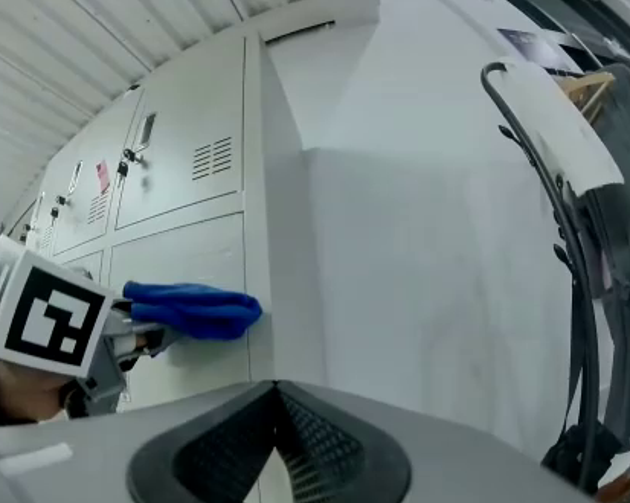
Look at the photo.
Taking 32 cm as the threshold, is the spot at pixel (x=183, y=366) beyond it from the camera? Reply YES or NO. NO.
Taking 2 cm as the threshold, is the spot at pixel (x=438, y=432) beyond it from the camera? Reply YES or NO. YES.
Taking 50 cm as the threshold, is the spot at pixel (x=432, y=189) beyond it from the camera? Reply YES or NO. YES.
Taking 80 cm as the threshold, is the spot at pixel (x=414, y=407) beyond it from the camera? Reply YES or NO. NO.
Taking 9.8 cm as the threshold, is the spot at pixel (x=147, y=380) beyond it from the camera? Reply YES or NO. YES.
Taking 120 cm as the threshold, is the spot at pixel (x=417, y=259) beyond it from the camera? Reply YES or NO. NO.
